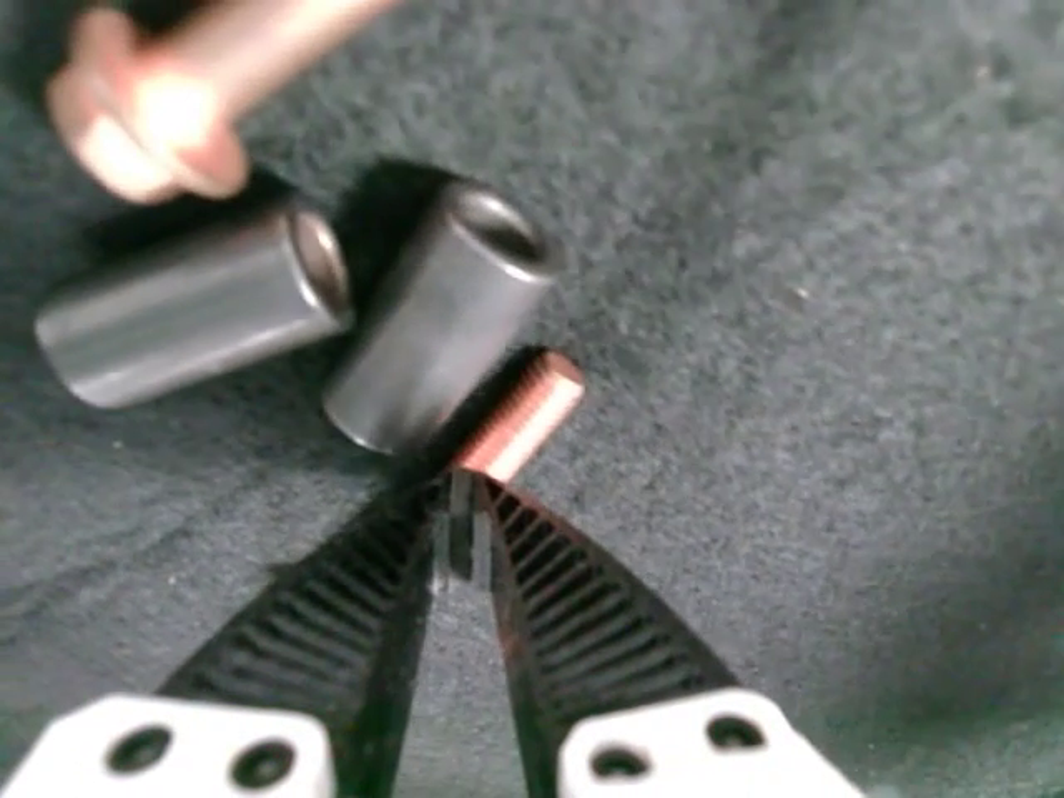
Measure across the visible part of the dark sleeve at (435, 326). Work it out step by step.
Physical span ≈ 3.8 cm
Endpoints: (355, 443), (516, 210)
Apparent span = √((516 − 355)² + (443 − 210)²) = 283 px
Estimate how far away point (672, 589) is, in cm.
15.3
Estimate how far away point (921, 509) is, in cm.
14.1
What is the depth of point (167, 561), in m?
0.132
